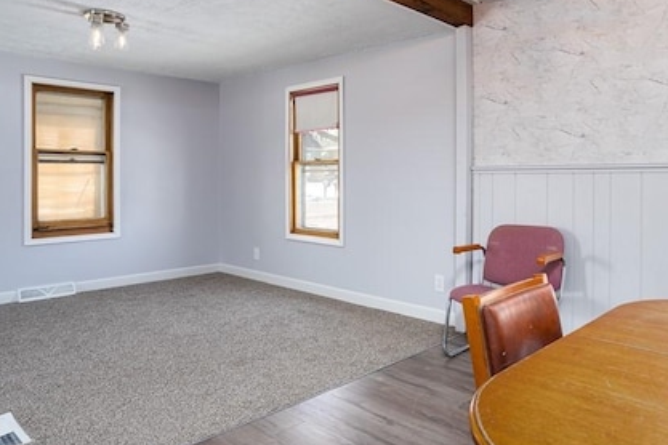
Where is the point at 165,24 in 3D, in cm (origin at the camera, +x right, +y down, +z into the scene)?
(-127, -152, 386)

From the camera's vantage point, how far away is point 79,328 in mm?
4047

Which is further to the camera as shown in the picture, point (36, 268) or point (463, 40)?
point (36, 268)

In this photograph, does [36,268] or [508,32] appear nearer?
[508,32]

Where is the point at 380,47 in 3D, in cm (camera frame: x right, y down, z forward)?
(42, -155, 429)

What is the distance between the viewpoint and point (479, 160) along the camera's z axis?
361cm

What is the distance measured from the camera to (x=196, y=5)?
343cm

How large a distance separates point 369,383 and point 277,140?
3212 millimetres

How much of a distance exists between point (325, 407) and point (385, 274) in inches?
75.6

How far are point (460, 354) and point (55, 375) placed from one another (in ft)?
8.00

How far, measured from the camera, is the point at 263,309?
14.8ft

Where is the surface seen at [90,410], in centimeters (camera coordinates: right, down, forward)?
(-119, 92, 267)

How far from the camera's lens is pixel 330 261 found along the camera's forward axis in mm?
4904

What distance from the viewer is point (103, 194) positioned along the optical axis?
554 cm

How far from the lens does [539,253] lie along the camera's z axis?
311cm

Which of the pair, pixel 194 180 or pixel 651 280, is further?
pixel 194 180

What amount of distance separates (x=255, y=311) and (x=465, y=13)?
2.96m

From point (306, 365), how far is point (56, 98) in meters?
3.89

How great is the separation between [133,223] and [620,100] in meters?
4.82

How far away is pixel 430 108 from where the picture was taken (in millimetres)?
3948

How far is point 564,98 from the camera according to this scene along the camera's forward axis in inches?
121

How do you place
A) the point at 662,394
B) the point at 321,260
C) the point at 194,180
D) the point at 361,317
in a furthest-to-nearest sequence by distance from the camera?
1. the point at 194,180
2. the point at 321,260
3. the point at 361,317
4. the point at 662,394

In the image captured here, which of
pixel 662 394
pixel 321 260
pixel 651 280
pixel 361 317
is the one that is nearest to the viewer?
pixel 662 394
